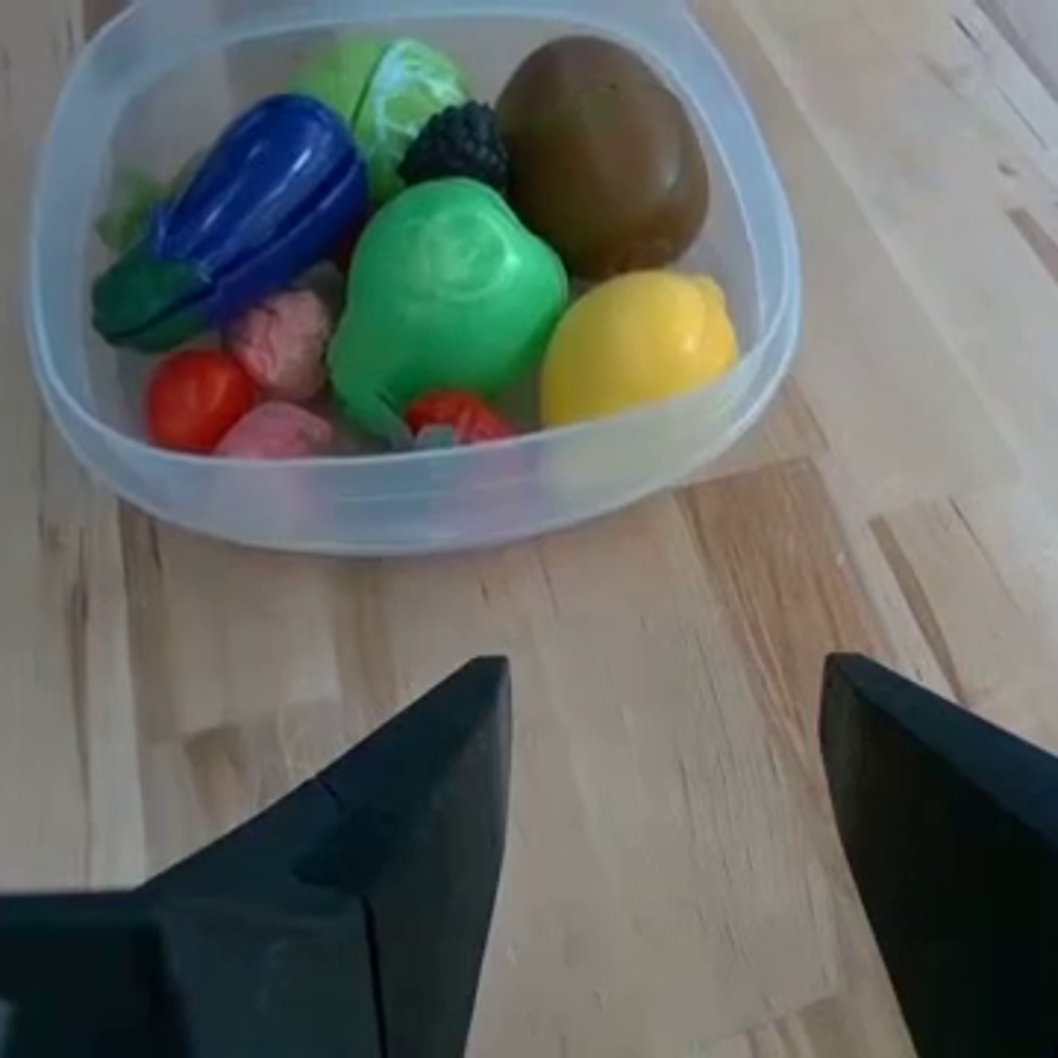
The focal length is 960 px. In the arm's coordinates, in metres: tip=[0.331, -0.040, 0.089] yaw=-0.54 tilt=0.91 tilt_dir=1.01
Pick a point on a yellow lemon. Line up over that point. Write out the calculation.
Yellow lemon: pixel (636, 345)
Spot straight below the gripper: (629, 881)
Gap right in the image ≈ 0.001 m
Gap up in the image ≈ 0.101 m
Image right, in the arm's axes = (cos(yaw), sin(yaw)) = (cos(-0.54), sin(-0.54)) = (0.858, -0.514)
Image up, in the arm's axes = (-sin(yaw), cos(yaw)) = (0.514, 0.858)
Move = gap right × image right + gap up × image up = 0.001 × (0.858, -0.514) + 0.101 × (0.514, 0.858) = (0.053, 0.086) m
New position = tip + move = (0.331, -0.040) + (0.053, 0.086) = (0.384, 0.046) m
Distance to move = √(0.053² + 0.086²) = 0.101 m
Lined up already (within 0.02 m)? 0.101 ≥ 0.02, so no
